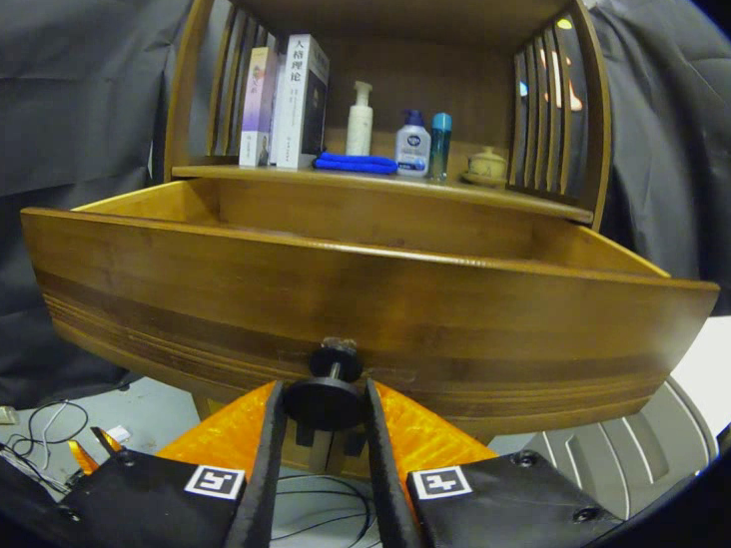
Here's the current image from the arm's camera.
The actual distance between the spot at pixel <329, 288> and the spot at pixel <137, 169> is close to 91.9 cm.
Between the spot at pixel <421, 373> and the spot at pixel <291, 341>, the distance is 7.2 cm.
The z-distance from the camera to the spot at pixel <145, 361> is 18.3 cm.
The range from the camera to the spot at pixel <421, 373> is 16.8 cm.
In the comparison between the spot at pixel <137, 169> and the spot at pixel <329, 288>, the closer to the camera is the spot at pixel <329, 288>.
The spot at pixel <291, 341> sits 16.4 cm from the camera.
From the viewpoint of this photo, the spot at pixel <264, 208> is 44.8 cm away.
In the real scene, the spot at pixel <517, 243> and the spot at pixel <145, 361> are separated by 46.2 cm, point to point.
